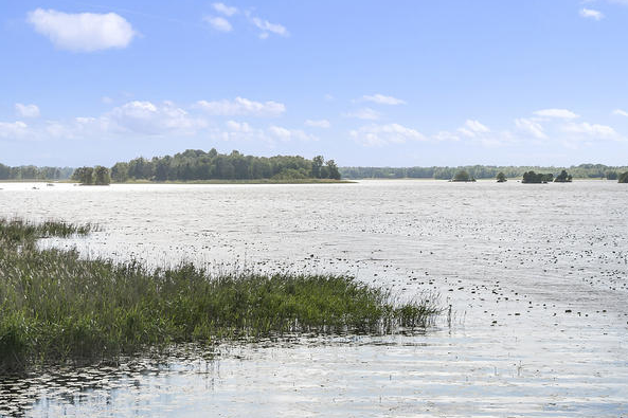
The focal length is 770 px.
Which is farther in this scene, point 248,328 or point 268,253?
point 268,253

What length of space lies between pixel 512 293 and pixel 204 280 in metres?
13.3

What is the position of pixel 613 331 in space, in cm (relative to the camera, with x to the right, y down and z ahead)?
(906, 374, 2371)

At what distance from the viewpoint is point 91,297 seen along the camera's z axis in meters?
21.7

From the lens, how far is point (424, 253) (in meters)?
51.6

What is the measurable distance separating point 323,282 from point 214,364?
11334mm

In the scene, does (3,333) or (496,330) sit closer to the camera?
(3,333)

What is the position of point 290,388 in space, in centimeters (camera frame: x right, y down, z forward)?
(-47, 362, 1537)

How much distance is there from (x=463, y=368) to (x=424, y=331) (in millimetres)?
5378

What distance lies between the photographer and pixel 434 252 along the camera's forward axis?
52620 mm

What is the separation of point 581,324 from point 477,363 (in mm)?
8136

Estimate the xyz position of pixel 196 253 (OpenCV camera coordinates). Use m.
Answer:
(-7.11, 2.70, 46.25)

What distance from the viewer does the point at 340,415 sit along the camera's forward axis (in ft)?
44.0

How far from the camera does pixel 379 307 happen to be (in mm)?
25073

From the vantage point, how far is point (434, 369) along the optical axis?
17.6m

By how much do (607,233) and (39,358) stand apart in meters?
64.9

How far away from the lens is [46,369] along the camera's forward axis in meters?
16.5

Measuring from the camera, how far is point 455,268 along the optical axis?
1681 inches

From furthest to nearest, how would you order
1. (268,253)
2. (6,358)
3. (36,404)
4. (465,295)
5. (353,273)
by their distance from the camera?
(268,253) → (353,273) → (465,295) → (6,358) → (36,404)

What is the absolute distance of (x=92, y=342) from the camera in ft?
60.0

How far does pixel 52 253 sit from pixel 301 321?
48.6 feet

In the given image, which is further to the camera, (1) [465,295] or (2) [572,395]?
(1) [465,295]

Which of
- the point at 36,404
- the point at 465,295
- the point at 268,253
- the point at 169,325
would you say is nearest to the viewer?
the point at 36,404
